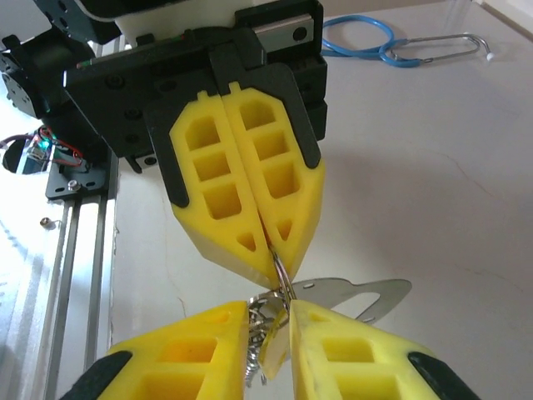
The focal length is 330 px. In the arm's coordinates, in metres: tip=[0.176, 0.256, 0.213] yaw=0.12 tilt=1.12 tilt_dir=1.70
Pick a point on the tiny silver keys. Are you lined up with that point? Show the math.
Tiny silver keys: pixel (256, 327)
Spot straight below the gripper: (269, 345)
Offset right in the image ≈ -0.005 m
Offset up in the image ≈ 0.006 m
Image right, in the arm's axes = (cos(yaw), sin(yaw)) = (cos(0.12), sin(0.12)) = (0.993, 0.120)
Image up, in the arm's axes = (-sin(yaw), cos(yaw)) = (-0.120, 0.993)
Move = offset right · image right + offset up · image up = -0.005 · (0.993, 0.120) + 0.006 · (-0.120, 0.993) = (-0.006, 0.005) m
Target = tip + move = (0.176, 0.256) + (-0.006, 0.005) = (0.170, 0.261) m
Distance to move = √((-0.006)² + 0.005²) = 0.008 m
Lined up (within 0.02 m)? 0.008 < 0.02, so yes
